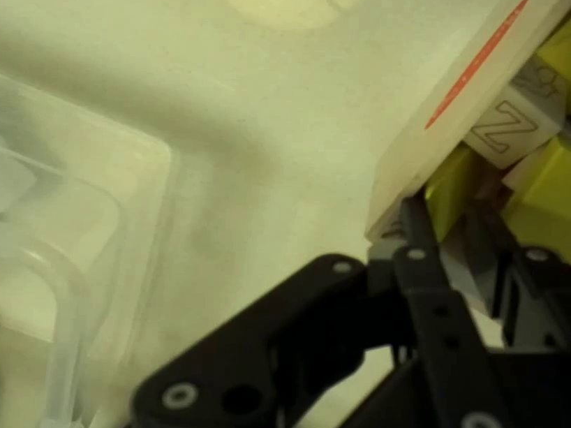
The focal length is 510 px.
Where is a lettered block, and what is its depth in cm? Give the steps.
Location: (523, 119)
Edge pixels: (488, 160), (560, 77)
Span in the image = sqrt((560 - 488)**2 + (160 - 77)**2) = 110 px
Real span ~ 3.9 cm
Depth = focal length * real span / span in the image = 510 * 3.9 / 110 = 18.1 cm
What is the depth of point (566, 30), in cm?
17.6
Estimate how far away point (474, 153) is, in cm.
18.5
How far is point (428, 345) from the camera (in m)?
0.088
